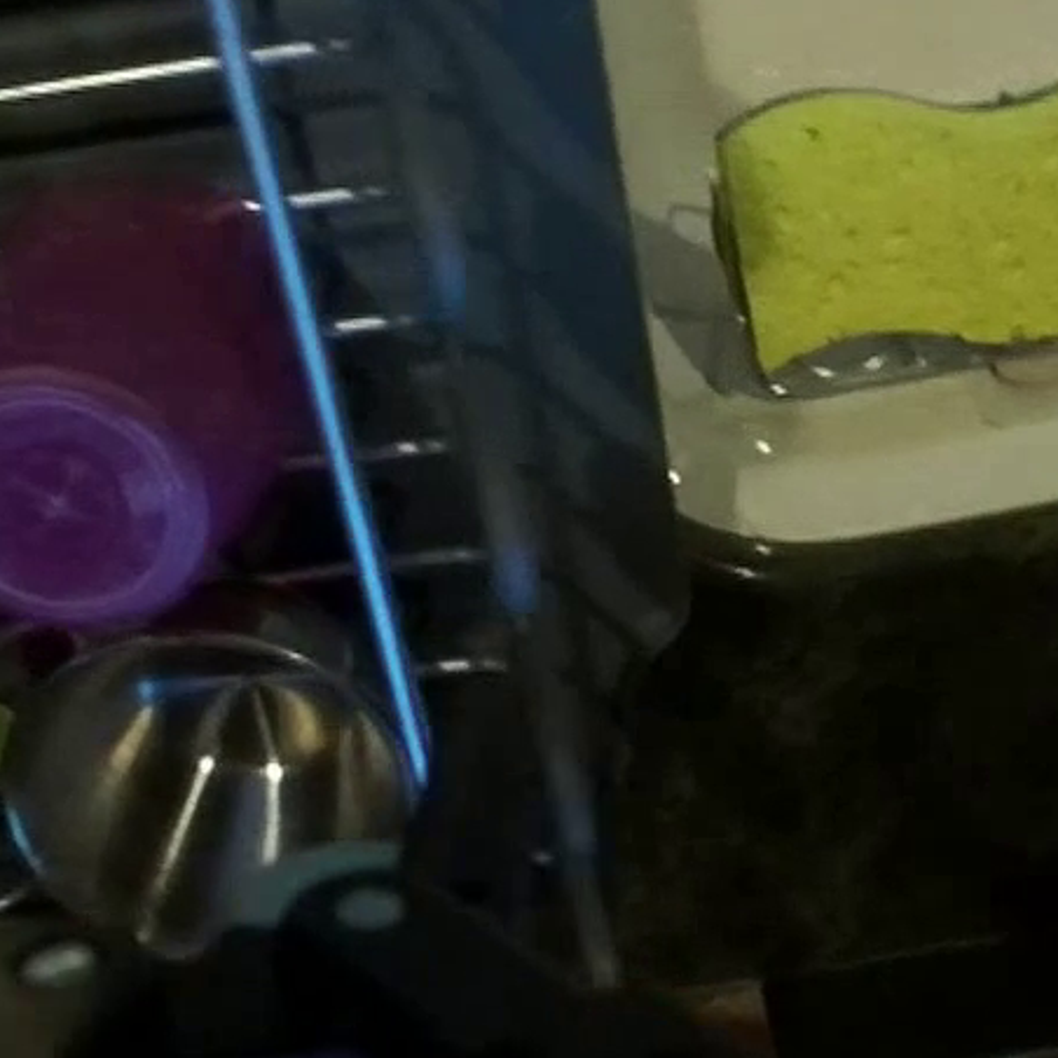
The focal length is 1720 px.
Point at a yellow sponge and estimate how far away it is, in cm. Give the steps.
Pixel: (928, 221)
Opposite edges: (918, 102), (945, 332)
Size in pixels = sqrt((945 - 918)^2 + (332 - 102)^2) = 232 px
True size: about 6.8 cm
Distance = focal length * true size / size in pixels = 1720 * 6.8 / 232 = 50.4 cm
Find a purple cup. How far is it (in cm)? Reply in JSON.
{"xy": [106, 424], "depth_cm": 30.3}
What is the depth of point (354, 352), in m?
0.41
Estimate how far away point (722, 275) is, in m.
0.52
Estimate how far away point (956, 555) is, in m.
0.49
